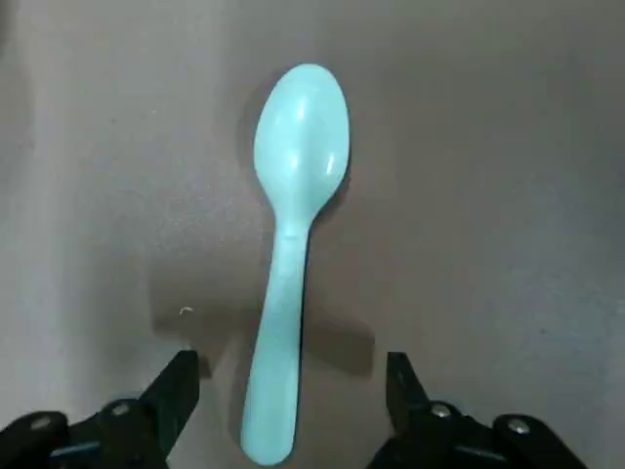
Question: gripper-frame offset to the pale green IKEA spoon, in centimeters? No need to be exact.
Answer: right by 0, up by 9, back by 1

